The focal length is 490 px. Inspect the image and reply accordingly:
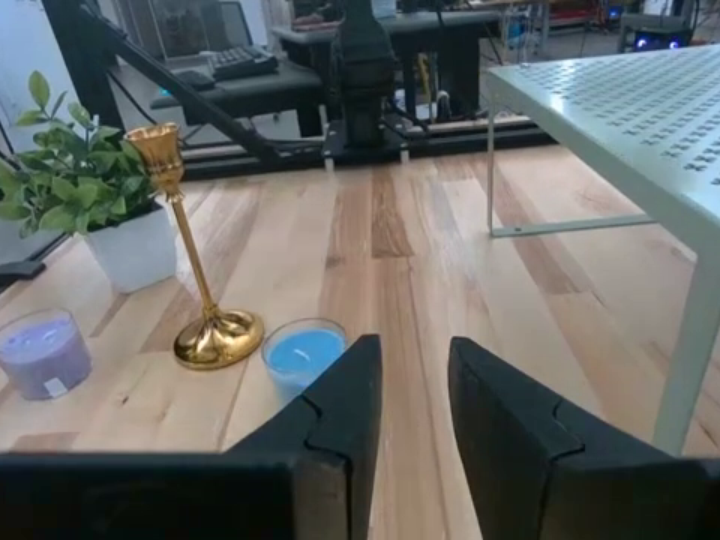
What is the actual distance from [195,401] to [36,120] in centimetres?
26.2

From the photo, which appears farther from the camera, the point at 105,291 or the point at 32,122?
the point at 105,291

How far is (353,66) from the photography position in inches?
24.65

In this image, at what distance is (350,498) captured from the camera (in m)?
0.063

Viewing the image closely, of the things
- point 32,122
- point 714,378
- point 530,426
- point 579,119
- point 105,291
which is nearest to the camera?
point 530,426

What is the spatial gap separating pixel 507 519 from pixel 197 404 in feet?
0.918

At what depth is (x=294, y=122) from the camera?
1.086 m

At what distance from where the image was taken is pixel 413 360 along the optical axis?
330 millimetres

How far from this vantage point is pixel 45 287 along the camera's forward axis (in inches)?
18.93

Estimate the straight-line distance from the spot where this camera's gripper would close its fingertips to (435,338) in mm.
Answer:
245

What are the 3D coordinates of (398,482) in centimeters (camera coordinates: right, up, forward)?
(2.0, -10.9, 25.0)

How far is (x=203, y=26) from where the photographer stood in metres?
3.673

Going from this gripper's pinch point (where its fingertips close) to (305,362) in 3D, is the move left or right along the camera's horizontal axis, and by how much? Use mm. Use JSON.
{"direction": "left", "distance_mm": 44}

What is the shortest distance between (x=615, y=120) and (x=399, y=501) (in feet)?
0.702

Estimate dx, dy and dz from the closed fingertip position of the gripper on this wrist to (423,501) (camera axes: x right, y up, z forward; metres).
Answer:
(0.019, -0.095, 0.130)

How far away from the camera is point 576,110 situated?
10.04 inches

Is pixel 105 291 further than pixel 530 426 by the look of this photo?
Yes

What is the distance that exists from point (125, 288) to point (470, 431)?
0.432 m

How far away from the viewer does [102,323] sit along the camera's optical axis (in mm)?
414

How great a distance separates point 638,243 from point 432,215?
202 millimetres

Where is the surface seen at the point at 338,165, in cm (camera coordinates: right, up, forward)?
(-3.1, 15.0, 70.6)

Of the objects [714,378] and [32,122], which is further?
[32,122]

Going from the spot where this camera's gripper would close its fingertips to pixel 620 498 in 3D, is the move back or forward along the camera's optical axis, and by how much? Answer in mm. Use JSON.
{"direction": "back", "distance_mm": 64}

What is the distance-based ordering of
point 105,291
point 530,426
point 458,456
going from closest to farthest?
point 530,426
point 458,456
point 105,291

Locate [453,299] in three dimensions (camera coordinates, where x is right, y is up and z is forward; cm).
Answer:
(7.5, -2.3, 39.0)

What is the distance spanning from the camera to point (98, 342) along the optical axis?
0.388 metres

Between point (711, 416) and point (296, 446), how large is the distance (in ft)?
0.958
